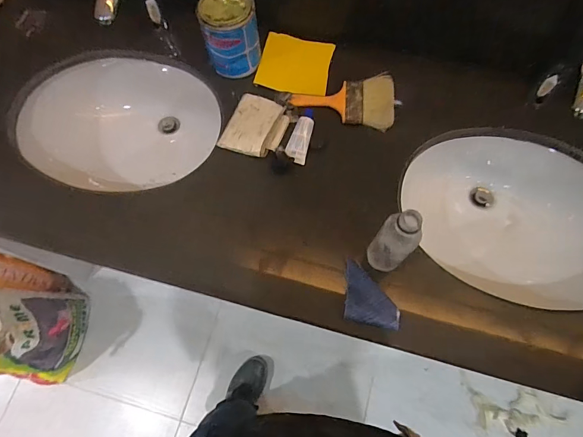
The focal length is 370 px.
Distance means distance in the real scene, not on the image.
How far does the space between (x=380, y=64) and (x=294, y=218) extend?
52.9 centimetres

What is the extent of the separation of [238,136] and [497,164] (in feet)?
2.057

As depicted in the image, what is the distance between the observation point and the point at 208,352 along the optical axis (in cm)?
138.4

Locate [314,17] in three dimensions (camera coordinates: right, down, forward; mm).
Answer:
(61, -529, 976)

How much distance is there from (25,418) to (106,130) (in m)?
1.125

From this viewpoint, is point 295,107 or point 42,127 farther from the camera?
point 42,127

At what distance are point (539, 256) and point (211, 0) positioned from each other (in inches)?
33.95

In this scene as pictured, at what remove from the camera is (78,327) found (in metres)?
1.322

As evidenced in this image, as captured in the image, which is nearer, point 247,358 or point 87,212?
point 87,212

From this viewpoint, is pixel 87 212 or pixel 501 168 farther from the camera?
pixel 501 168

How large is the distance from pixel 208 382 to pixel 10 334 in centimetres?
63.7

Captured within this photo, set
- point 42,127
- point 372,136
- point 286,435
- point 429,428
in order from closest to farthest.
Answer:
point 286,435 < point 372,136 < point 42,127 < point 429,428

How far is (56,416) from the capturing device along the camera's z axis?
131.9 centimetres

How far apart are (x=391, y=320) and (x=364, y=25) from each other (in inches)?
29.18

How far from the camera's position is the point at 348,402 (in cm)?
131.7

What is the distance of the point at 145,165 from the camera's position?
3.107 ft

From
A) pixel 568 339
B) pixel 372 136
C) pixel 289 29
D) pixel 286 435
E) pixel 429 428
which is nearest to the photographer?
pixel 286 435

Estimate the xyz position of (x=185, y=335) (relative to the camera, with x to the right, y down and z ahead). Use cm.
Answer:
(-40.3, 44.5, 141.3)

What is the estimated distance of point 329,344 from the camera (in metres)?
1.378

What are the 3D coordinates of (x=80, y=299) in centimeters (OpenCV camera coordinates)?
(-78.8, 30.3, 138.6)

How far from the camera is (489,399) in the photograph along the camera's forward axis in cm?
131.3

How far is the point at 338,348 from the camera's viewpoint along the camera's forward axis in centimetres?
137.0

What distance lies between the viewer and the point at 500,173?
0.887m
